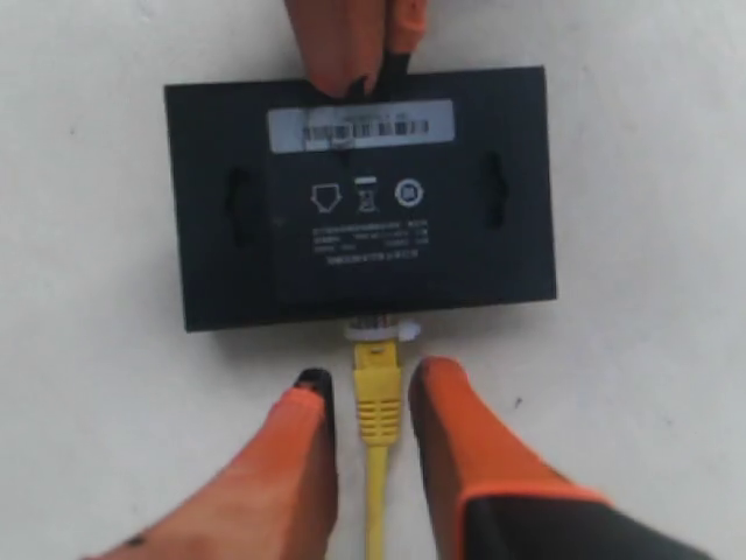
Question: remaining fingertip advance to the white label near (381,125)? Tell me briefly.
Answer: Approximately 3 centimeters.

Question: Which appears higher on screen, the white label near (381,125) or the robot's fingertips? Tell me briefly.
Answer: The white label near (381,125) is higher in the picture.

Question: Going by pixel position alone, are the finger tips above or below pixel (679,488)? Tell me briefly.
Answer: In the photo, the finger tips are above pixel (679,488).

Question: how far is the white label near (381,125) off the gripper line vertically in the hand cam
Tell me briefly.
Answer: Estimate: 6 centimeters up.

